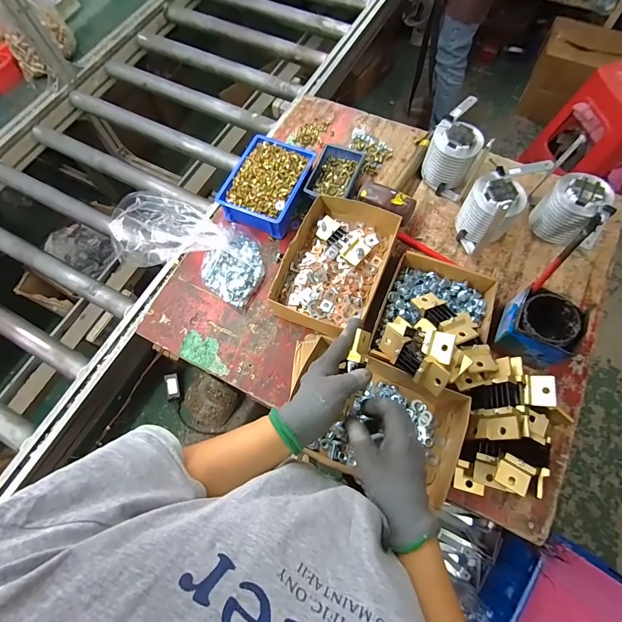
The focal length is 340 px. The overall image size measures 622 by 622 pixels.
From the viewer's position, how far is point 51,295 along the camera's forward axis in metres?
1.25

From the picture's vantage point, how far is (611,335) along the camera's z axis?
1.45 metres

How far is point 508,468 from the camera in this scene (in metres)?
0.50

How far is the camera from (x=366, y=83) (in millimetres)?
1961

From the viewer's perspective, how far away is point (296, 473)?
0.39 meters

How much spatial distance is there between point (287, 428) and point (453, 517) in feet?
3.52

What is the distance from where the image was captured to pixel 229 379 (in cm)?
63.1

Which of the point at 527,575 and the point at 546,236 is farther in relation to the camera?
the point at 527,575

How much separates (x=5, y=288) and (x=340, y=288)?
4.037ft

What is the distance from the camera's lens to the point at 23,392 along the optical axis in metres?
0.91

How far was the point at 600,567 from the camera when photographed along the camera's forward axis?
3.194ft

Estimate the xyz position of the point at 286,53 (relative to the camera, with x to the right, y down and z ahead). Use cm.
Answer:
(-7.3, -76.9, 102.5)

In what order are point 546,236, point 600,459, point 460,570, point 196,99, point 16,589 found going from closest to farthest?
point 16,589 → point 546,236 → point 196,99 → point 460,570 → point 600,459

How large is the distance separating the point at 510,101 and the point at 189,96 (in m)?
1.74

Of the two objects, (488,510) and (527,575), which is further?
(527,575)

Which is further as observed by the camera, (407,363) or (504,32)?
(504,32)

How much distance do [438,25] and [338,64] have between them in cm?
73.3

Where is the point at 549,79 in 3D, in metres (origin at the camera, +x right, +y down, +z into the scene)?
(1.170, -1.138, 1.687)

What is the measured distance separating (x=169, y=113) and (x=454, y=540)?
2298 millimetres

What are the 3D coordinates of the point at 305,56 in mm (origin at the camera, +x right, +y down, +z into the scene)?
(-18, -767, 1036)

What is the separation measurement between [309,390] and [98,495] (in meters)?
0.22

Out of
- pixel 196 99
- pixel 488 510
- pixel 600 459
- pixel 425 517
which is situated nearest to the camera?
pixel 425 517

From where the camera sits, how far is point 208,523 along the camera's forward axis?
0.802 ft
